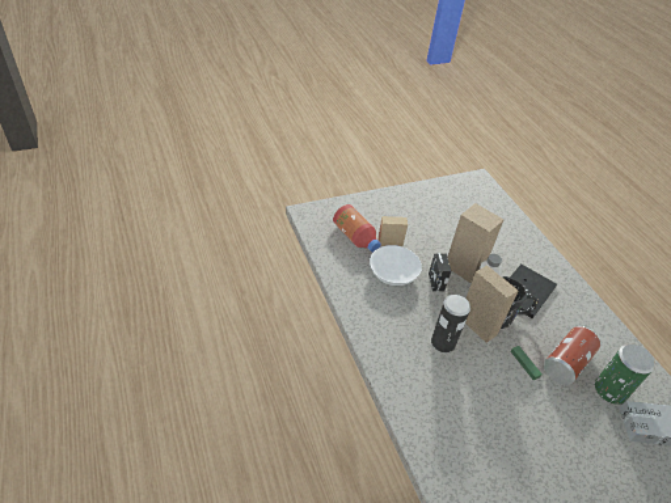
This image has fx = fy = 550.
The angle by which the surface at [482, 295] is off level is 90 degrees.
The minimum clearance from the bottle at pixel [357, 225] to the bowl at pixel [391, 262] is 11 millimeters.
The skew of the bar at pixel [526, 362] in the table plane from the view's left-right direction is 65 degrees.
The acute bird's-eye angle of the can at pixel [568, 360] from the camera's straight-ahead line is 40 degrees.
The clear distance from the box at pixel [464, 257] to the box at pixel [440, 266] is 27 millimeters.
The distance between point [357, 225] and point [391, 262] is 120 millimeters.
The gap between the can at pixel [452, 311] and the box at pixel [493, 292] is 52 millimeters.
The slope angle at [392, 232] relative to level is 90 degrees.
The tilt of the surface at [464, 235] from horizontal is 90 degrees.
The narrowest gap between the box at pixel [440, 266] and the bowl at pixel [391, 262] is 26 millimeters.
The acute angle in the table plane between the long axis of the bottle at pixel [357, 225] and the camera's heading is 39 degrees.
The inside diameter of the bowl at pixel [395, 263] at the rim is 118 millimeters.
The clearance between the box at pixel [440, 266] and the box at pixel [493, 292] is 72 millimeters.
